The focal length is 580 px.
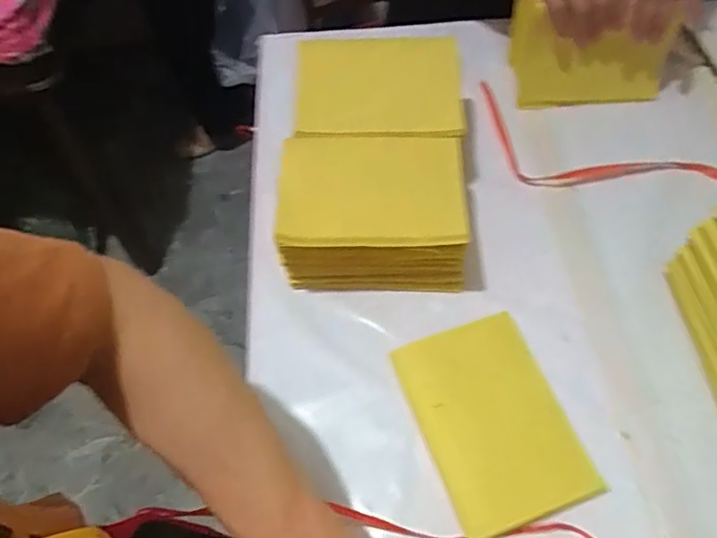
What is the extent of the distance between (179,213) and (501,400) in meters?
1.764

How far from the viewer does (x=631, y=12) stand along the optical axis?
579mm

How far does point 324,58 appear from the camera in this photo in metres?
0.587

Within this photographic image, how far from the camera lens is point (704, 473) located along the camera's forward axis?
0.435 meters

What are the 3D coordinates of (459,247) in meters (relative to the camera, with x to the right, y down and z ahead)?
(0.084, -0.017, 0.480)

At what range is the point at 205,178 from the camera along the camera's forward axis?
1979 mm

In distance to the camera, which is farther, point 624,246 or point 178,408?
point 624,246

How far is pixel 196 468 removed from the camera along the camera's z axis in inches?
11.73

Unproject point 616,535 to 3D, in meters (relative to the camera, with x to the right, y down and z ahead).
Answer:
(0.197, 0.204, 0.443)

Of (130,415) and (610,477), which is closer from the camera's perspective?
(130,415)

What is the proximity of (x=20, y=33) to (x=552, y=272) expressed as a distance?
957 millimetres

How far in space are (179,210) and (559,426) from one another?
180.3 cm

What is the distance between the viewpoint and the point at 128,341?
291 mm

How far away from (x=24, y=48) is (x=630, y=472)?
110.7cm

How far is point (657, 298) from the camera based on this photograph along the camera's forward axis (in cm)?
50.9

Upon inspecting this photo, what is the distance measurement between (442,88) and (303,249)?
0.716ft

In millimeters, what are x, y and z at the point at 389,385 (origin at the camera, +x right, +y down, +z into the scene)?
(27, 100, 498)

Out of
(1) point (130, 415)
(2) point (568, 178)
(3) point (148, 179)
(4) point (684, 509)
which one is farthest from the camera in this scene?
(3) point (148, 179)

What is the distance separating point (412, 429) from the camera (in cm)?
47.5

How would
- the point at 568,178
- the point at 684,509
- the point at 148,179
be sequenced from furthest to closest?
1. the point at 148,179
2. the point at 568,178
3. the point at 684,509

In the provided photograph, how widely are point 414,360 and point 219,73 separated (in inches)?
45.52

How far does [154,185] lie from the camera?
1999 millimetres

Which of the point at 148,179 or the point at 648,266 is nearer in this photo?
the point at 648,266
